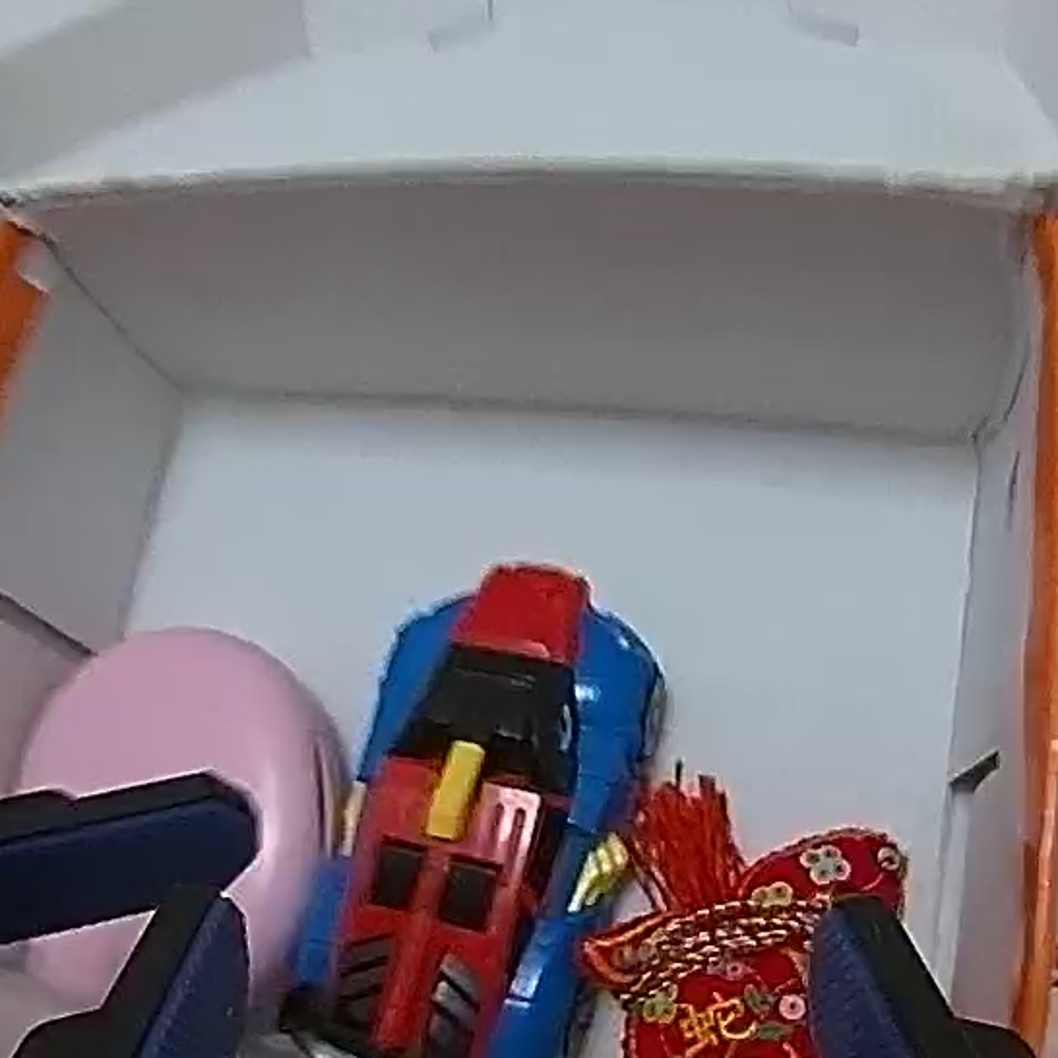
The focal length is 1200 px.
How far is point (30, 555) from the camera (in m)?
0.265
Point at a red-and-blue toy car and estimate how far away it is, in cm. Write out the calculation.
Position in the image: (516, 712)
Opposite edges: (357, 801), (614, 883)
Apparent size = √((614 - 357)² + (883 - 801)²) = 270 px
Actual size ≈ 5.2 cm
Distance from the camera = focal length · actual size / apparent size = 1200 · 5.2 / 270 = 23.1 cm
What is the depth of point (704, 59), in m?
0.326
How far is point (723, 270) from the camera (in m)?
0.224
